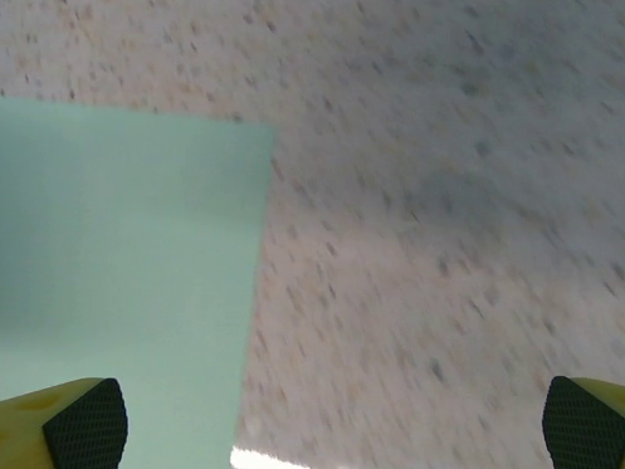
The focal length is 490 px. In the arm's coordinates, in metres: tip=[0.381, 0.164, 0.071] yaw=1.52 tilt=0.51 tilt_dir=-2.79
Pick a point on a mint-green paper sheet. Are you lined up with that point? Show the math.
Mint-green paper sheet: pixel (92, 234)
Where the gripper would land: (376, 333)
Gap right in the picture ~ -0.101 m
Gap up in the picture ~ 0.031 m
Picture right, in the arm's axes = (cos(yaw), sin(yaw)) = (cos(1.52), sin(1.52)) = (0.051, 0.999)
Picture up, in the arm's axes = (-sin(yaw), cos(yaw)) = (-0.999, 0.051)
Move = gap right * picture right + gap up * picture up = -0.101 * (0.051, 0.999) + 0.031 * (-0.999, 0.051) = (-0.036, -0.099) m
New position = tip + move = (0.381, 0.164) + (-0.036, -0.099) = (0.345, 0.065) m
Distance to move = sqrt((-0.036)**2 + (-0.099)**2) = 0.105 m
Lined up (within 0.02 m)? 0.105 >= 0.02, so no
